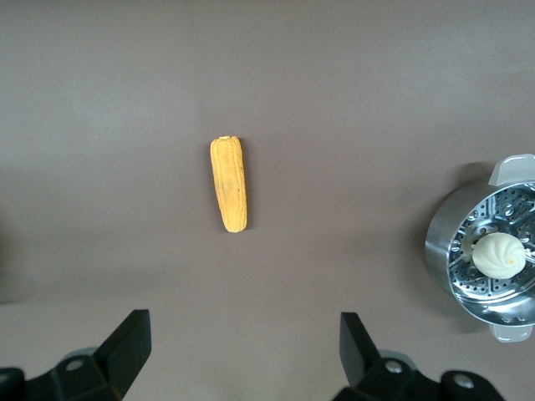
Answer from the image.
### I'm curious how long the corn at pixel <226, 148> is. Give it in cm.
approximately 15.7 cm

### Looking at the corn at pixel <226, 148>, how wide is it, in cm?
approximately 4.7 cm

### What's the distance to the corn at pixel <226, 148> from the camera position, in cm?
approximately 50.0 cm

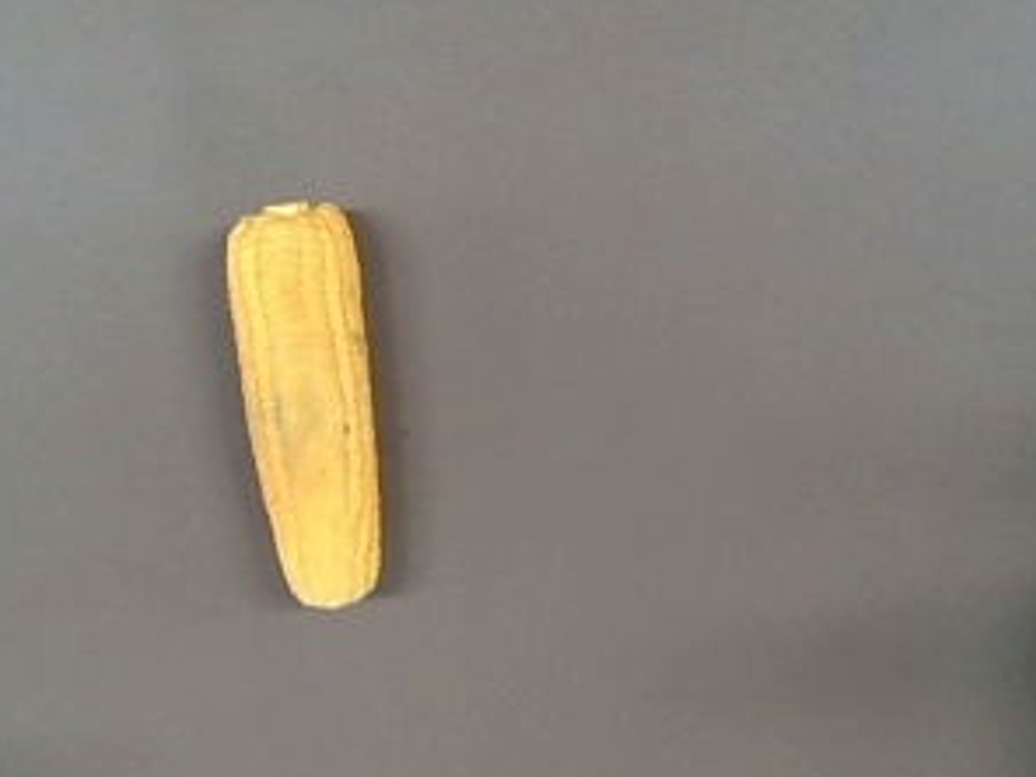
### What's the distance to the corn at pixel <292, 257> from the camera position, in cm?
approximately 49.9 cm

